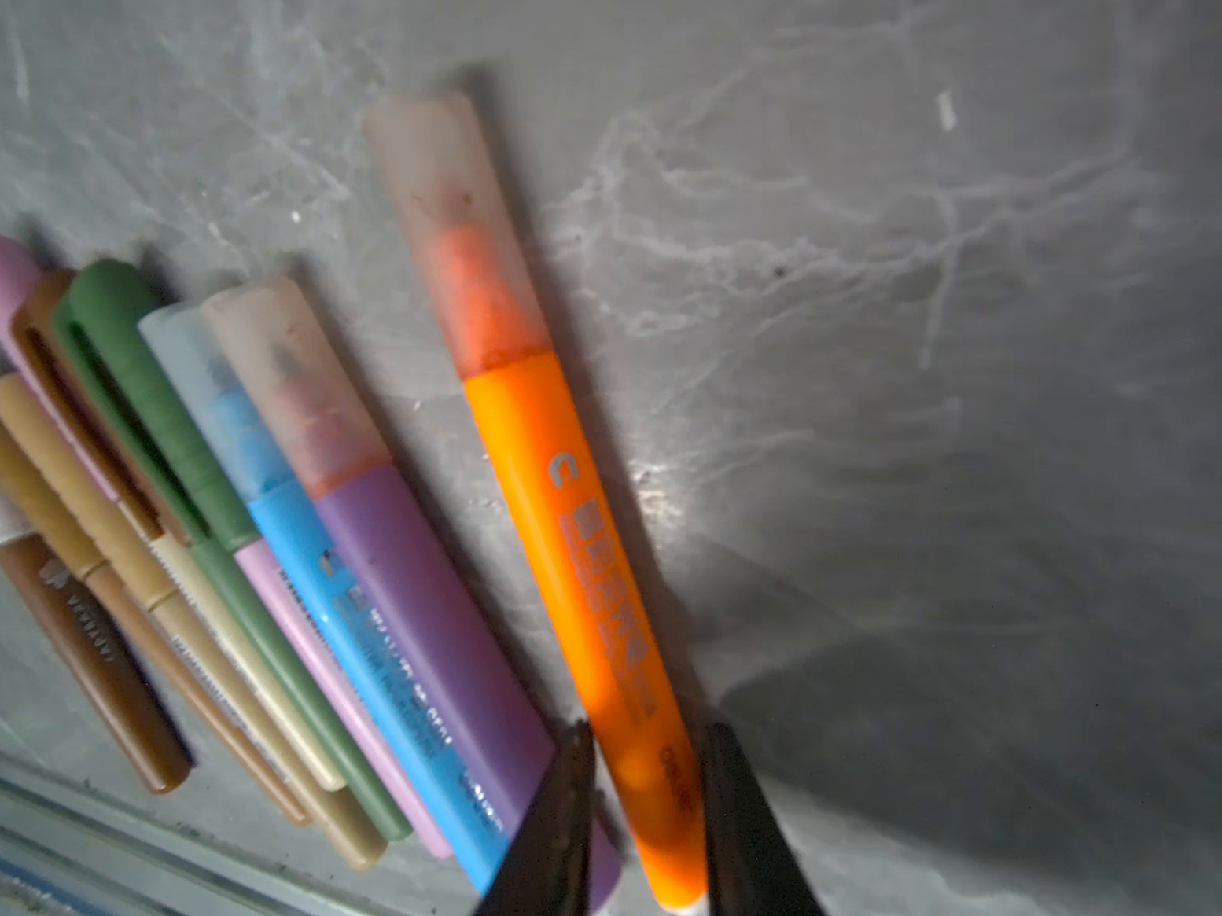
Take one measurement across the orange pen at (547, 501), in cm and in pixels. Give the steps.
Actual size ~ 1.5 cm
Endpoints: (513, 515), (600, 482)
Size in the image = sqrt((600 - 513)**2 + (515 - 482)**2) = 93 px
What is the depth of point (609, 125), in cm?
7.5
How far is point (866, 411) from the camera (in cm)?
7.5
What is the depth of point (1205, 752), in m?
0.074
